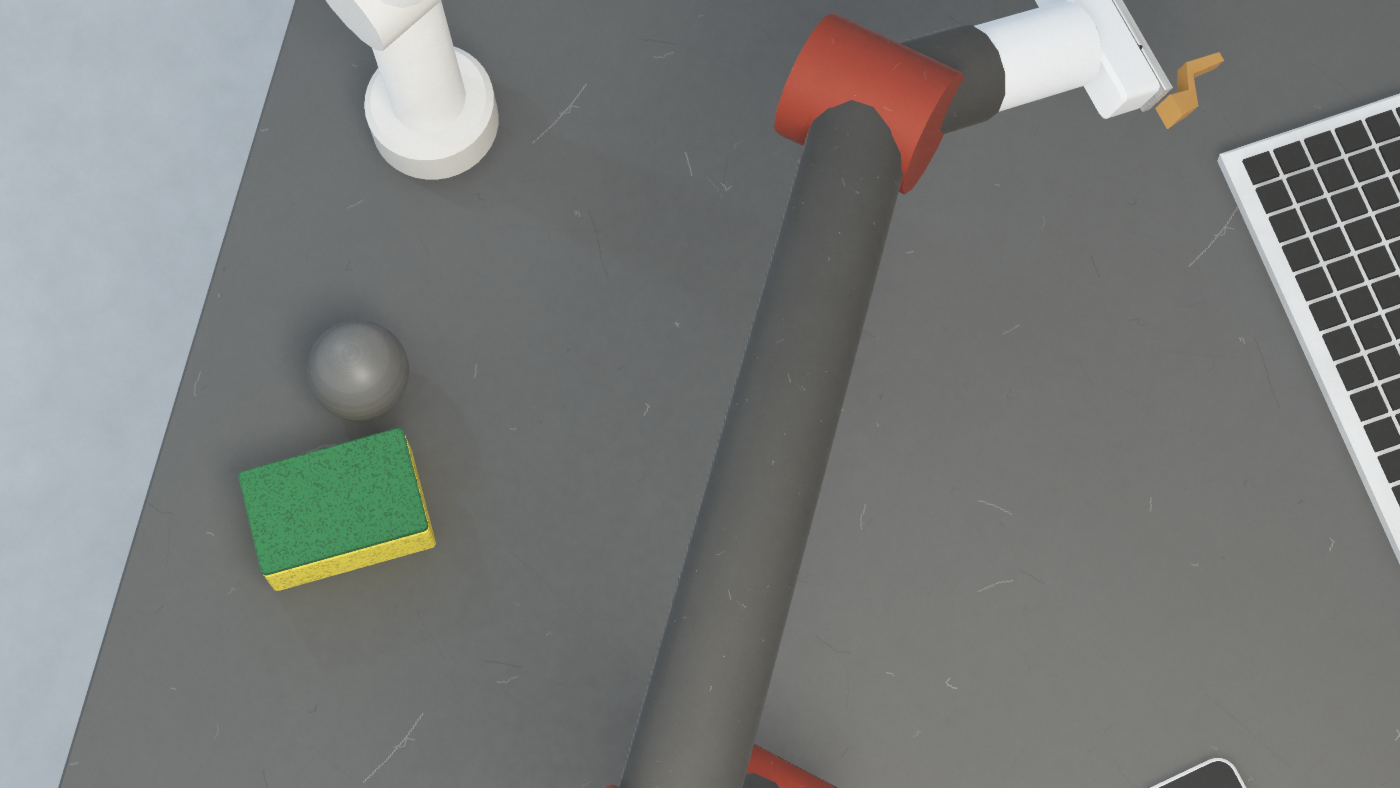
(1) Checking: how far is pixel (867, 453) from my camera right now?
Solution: Approx. 1.53 metres
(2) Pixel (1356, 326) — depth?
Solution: Approx. 1.53 metres
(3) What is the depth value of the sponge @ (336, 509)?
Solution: Approx. 1.49 metres
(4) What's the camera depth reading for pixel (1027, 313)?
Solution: Approx. 1.55 metres
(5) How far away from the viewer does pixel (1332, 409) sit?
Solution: Approx. 1.52 metres
